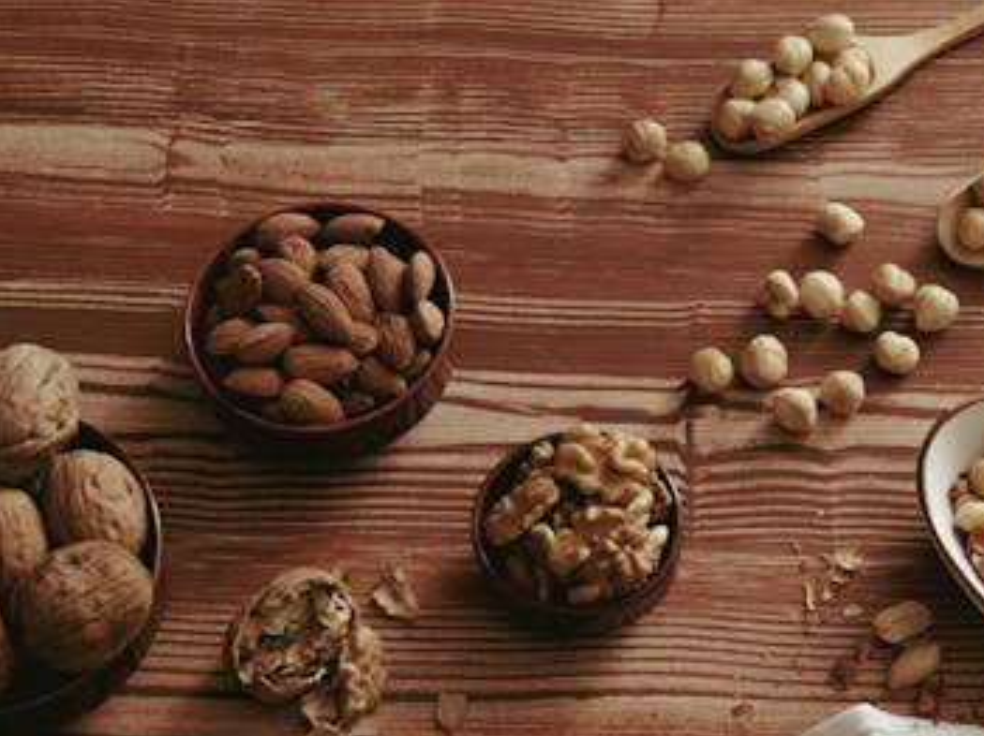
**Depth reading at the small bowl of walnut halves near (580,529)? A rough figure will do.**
0.77 m

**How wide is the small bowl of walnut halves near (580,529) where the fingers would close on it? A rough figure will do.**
0.06 m

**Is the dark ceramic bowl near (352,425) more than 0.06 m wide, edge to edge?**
Yes

